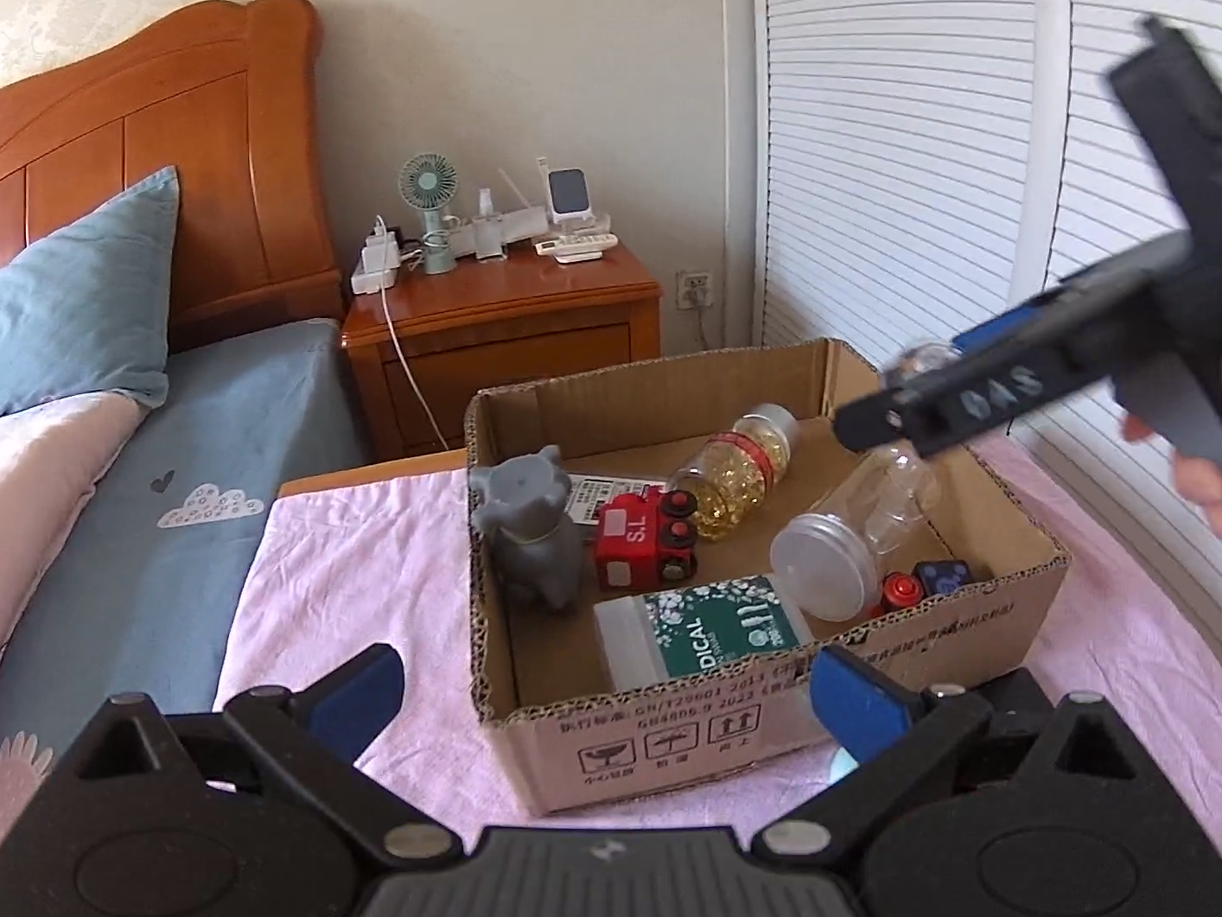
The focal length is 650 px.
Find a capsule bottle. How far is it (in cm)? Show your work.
Pixel: (736, 472)
Edge pixels: (710, 437), (765, 497)
Size in pixels = sqrt((765 - 710)**2 + (497 - 437)**2) = 81 px
Real size ~ 4.4 cm
Depth = focal length * real size / size in pixels = 650 * 4.4 / 81 = 35.3 cm
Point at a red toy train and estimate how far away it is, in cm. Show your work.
Pixel: (646, 537)
Edge pixels: (595, 538), (696, 538)
Size in pixels = 696 - 595 = 101 px
Real size ~ 4.9 cm
Depth = focal length * real size / size in pixels = 650 * 4.9 / 101 = 31.5 cm
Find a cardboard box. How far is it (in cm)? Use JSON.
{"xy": [788, 722], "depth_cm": 23.3}
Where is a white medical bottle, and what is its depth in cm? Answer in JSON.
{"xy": [702, 632], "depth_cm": 24.7}
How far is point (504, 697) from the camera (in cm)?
23.0
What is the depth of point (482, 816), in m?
0.245
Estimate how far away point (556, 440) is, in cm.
41.9
